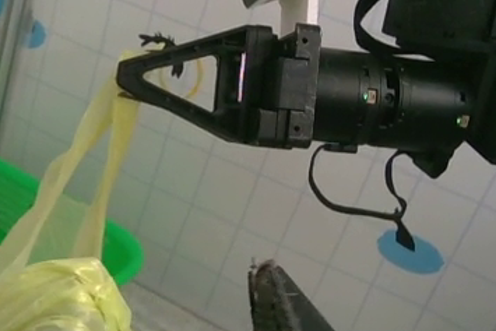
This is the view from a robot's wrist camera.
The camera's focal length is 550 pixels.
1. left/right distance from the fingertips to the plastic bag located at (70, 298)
1.6 centimetres left
